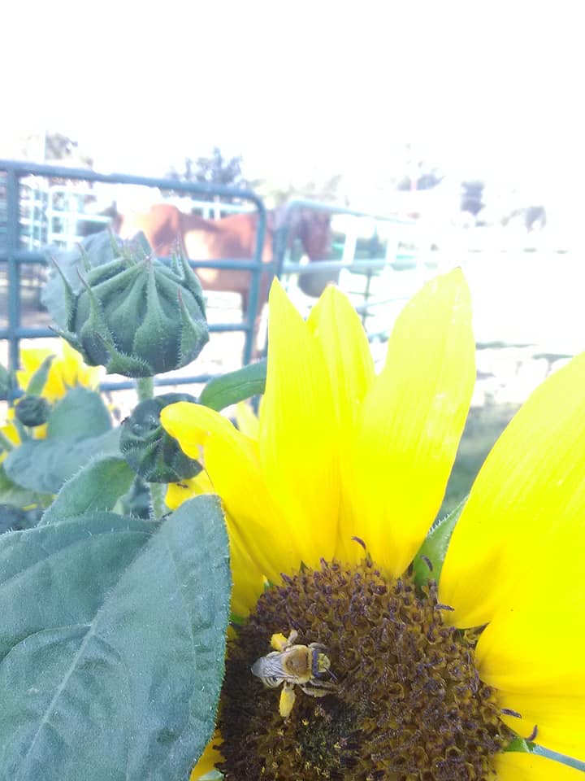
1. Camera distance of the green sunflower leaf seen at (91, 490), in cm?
Approximately 23.7 cm.
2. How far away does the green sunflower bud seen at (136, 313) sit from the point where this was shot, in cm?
The camera is 24.1 cm from the green sunflower bud seen at (136, 313).
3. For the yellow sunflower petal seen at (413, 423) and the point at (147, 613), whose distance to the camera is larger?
I'd go with the yellow sunflower petal seen at (413, 423).
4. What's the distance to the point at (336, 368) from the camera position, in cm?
Around 22.4 cm.
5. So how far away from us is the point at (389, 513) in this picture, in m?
Close to 0.218 m.
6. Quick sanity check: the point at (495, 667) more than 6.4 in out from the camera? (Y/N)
Y
